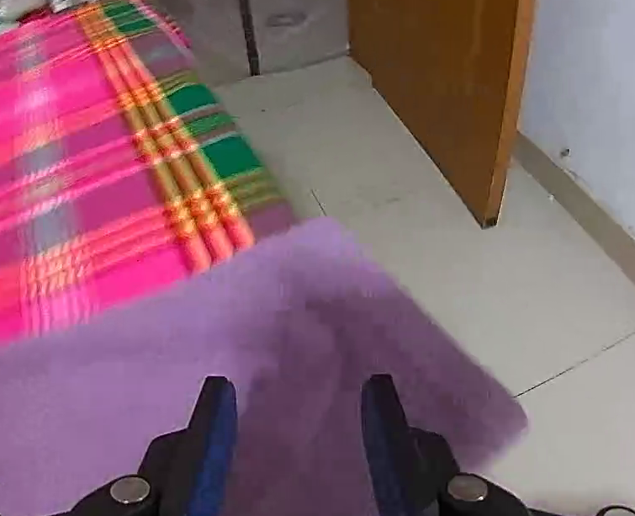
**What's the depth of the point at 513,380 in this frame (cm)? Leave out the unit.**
93.7

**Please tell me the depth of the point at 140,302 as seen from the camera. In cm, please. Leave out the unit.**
17.2

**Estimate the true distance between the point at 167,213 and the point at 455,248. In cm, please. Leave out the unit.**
103.1

